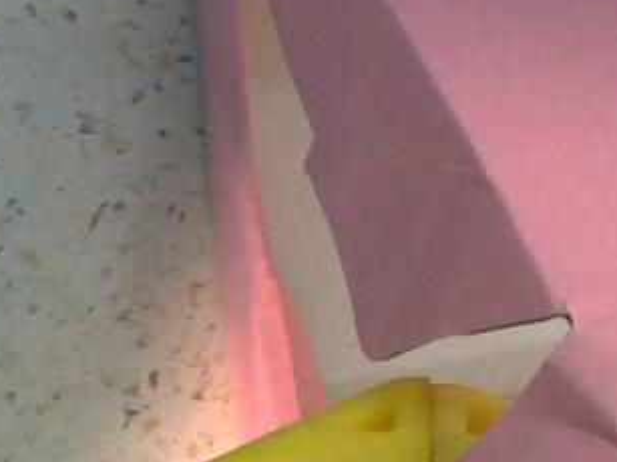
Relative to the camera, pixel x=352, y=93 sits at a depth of 10.1 cm.
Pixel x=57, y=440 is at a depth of 14.1 cm.
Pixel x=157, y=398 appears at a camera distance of 14.8 cm.
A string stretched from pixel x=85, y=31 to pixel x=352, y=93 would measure 7.1 cm.
